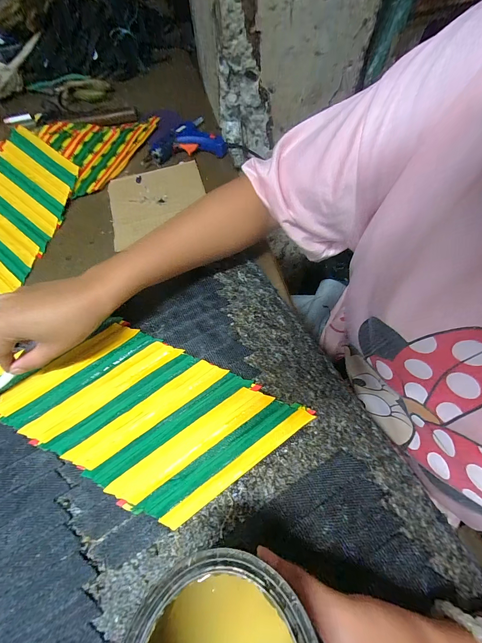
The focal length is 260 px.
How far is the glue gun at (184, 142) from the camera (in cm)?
45.9
